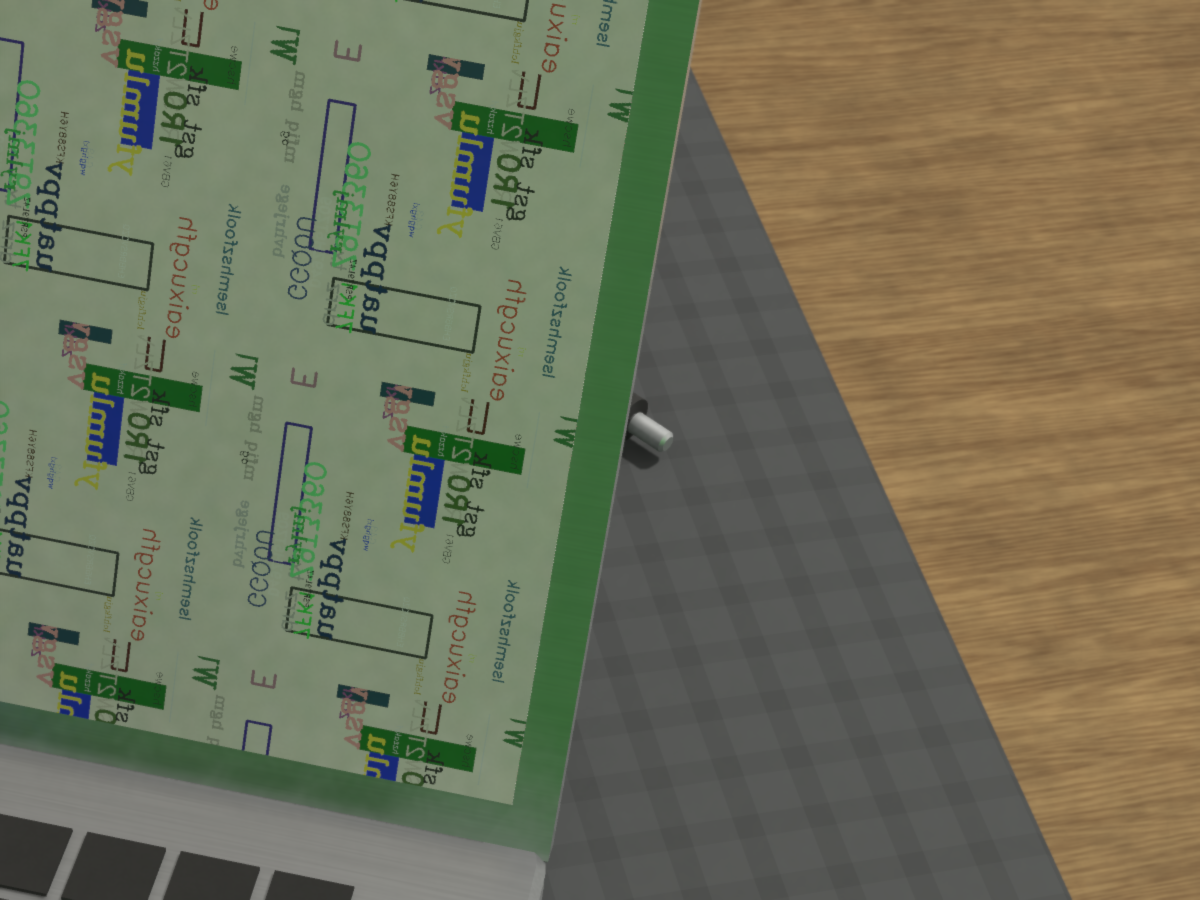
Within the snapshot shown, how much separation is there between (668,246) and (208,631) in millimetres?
208

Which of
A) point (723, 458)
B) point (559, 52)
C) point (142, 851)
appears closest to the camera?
point (559, 52)

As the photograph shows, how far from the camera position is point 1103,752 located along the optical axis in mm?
1746

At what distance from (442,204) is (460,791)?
0.119 metres

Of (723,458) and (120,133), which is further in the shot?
(723,458)

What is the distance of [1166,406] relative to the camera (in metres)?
1.999

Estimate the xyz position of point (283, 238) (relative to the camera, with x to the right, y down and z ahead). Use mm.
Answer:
(-59, -40, 484)

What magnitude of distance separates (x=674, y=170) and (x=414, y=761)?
0.234 meters

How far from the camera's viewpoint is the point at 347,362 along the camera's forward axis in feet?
1.608

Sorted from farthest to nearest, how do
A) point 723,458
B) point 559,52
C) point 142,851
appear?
point 723,458 > point 142,851 > point 559,52

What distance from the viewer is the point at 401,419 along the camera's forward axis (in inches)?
19.38

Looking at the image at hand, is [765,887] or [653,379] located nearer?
[765,887]

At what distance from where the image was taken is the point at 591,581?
1.634 ft

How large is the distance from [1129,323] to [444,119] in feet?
5.425

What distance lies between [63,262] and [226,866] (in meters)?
0.122

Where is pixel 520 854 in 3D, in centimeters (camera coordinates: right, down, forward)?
(-1.6, 8.1, 51.6)

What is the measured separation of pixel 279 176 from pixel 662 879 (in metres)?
0.164

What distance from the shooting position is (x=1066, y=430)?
196.9cm

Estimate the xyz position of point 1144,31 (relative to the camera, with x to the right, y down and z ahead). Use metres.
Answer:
(0.496, -0.382, 2.356)

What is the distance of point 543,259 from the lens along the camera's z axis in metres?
0.480

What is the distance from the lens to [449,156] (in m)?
0.476

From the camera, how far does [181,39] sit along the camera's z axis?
0.475 m
